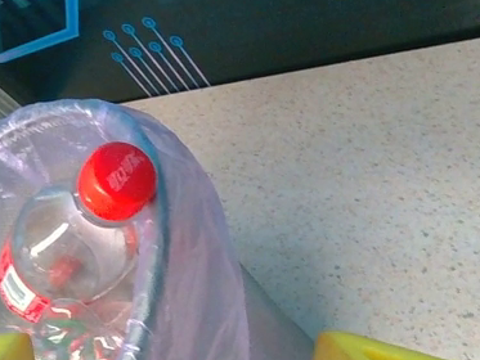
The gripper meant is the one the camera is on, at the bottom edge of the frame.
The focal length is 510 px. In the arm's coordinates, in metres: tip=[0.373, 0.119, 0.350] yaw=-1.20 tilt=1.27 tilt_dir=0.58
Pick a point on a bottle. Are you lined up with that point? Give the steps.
Bottle: at (70, 248)
Spot straight below the gripper: below the picture
Error right in the picture: about -0.097 m
Error up in the picture: about 0.096 m
Picture right, in the arm's axes = (cos(yaw), sin(yaw)) = (cos(-1.20), sin(-1.20)) = (0.362, -0.932)
Picture up, in the arm's axes = (-sin(yaw), cos(yaw)) = (0.932, 0.362)
Move = error right * picture right + error up * picture up = -0.097 * (0.362, -0.932) + 0.096 * (0.932, 0.362) = (0.054, 0.125) m
New position = tip + move = (0.373, 0.119) + (0.054, 0.125) = (0.427, 0.244) m
Length of the move = sqrt(0.054^2 + 0.125^2) = 0.136 m
Lined up (within 0.02 m)? 0.136 >= 0.02, so no
